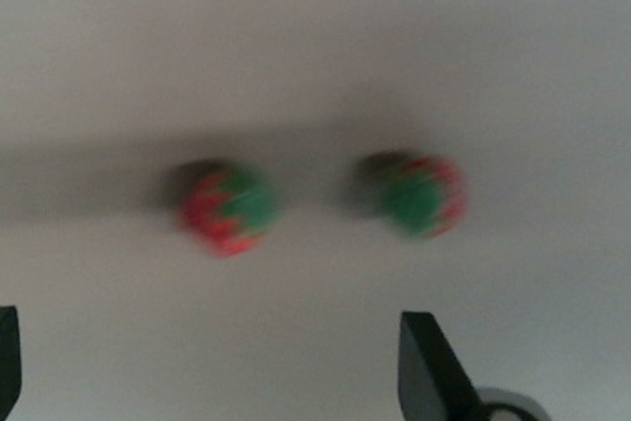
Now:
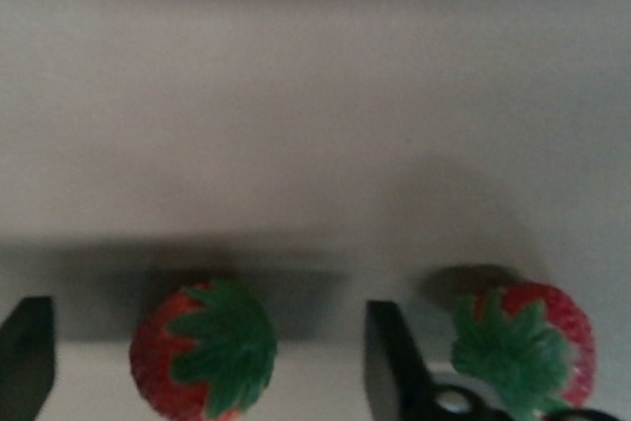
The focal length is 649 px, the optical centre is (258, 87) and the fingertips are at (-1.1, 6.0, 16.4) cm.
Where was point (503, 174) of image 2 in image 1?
[408, 85]
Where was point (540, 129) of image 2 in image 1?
[429, 55]
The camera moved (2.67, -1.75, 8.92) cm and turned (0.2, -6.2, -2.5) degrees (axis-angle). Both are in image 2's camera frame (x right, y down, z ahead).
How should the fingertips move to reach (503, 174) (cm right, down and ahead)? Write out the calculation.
Same point in image 1: (408, 85)
Lens distortion: small
Corrected for the turn = (408, 85) rotated by (-0.2, 6.2, 2.5) degrees = (484, 96)
Disparity in y = 96 - 174 = -78 px
Pixels from centre = 96 - 87 = 9 px
Depth = (focal length · move down - pixels from centre · move ahead) / disparity = (649 · (-1.75) - 9 · 8.92) / (-78) = (-1135.75 - 80.28) / (-78) = -1216.03 / (-78) = 15.6 cm
Right of the camera = (x - centre x) · depth / focal length = (503 - 258) · 15.6 / 649 = 5.9 cm
Down from the camera = (y - centre y) · depth / focal length = (174 - 87) · 15.6 / 649 = 2.1 cm
Offset = (right, down, depth) - fingertips = (5.9, 2.1, 15.6) - (-1.1, 6.0, 16.4) = (7.0, -3.9, -0.8) cm
Between the fingers? no
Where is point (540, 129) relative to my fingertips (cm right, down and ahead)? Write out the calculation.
Same point in image 1: (429, 55)
Lens distortion: small
Corrected for the turn = (429, 55) rotated by (-0.2, 6.2, 2.5) degrees = (508, 65)
Disparity in y = 65 - 129 = -64 px
Pixels from centre = 65 - 87 = -22 px
Depth = (focal length · move down - pixels from centre · move ahead) / disparity = (649 · (-1.75) - (-22) · 8.92) / (-64) = (-1135.75 - (-196.24)) / (-64) = -939.51 / (-64) = 14.7 cm
Right of the camera = (x - centre x) · depth / focal length = (540 - 258) · 14.7 / 649 = 6.4 cm
Down from the camera = (y - centre y) · depth / focal length = (129 - 87) · 14.7 / 649 = 1.0 cm
Offset = (right, down, depth) - fingertips = (6.4, 1.0, 14.7) - (-1.1, 6.0, 16.4) = (7.5, -5.0, -1.7) cm
Between the fingers? no
